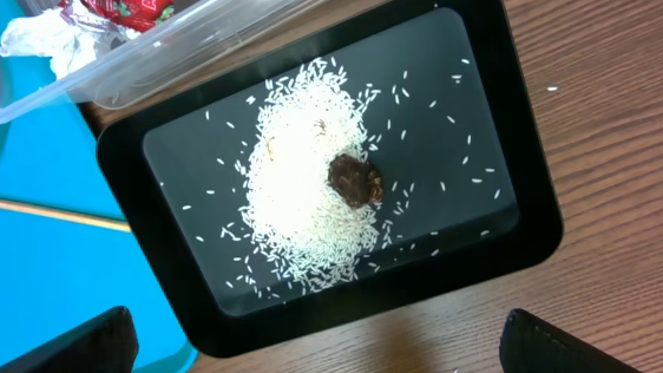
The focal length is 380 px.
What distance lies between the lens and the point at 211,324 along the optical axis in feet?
0.987

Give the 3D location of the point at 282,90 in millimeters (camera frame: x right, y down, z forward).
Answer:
(-35, -68, 270)

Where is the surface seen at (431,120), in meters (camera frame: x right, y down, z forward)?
(0.069, -0.046, 0.271)

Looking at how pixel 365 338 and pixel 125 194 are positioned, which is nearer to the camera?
pixel 125 194

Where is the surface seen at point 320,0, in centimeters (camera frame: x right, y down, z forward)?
(-0.8, -12.4, 25.5)

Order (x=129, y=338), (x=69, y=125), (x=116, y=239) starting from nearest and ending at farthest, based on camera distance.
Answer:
(x=129, y=338), (x=69, y=125), (x=116, y=239)

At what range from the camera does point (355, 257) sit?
0.297m

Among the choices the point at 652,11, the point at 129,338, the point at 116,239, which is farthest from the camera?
the point at 116,239

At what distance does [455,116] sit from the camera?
0.885 feet

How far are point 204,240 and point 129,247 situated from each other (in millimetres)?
65

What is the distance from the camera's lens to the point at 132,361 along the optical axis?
9.4cm

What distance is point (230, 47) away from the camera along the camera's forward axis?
26.6cm

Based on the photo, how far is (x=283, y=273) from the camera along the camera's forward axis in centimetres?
30.3

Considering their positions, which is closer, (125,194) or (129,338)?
(129,338)

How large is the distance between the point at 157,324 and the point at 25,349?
134 millimetres

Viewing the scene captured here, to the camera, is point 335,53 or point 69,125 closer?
point 335,53

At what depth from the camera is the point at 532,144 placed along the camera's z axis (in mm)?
242

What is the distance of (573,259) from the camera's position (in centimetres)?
29.3

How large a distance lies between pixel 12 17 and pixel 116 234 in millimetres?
175

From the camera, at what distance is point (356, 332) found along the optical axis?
0.317 metres

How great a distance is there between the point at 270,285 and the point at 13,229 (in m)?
0.221

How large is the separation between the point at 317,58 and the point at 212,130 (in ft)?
0.303

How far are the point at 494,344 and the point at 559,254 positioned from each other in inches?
3.48
